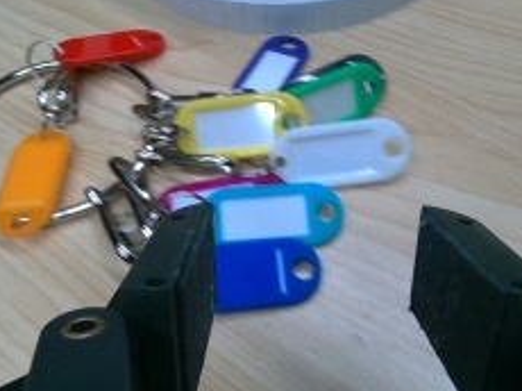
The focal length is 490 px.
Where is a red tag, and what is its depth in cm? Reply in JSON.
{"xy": [110, 48], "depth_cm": 20.8}
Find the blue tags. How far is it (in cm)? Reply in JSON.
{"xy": [268, 271], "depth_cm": 15.3}
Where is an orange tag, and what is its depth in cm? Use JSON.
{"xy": [30, 182], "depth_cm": 17.1}
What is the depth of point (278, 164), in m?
0.171
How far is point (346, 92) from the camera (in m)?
0.182
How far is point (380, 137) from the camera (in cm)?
16.8
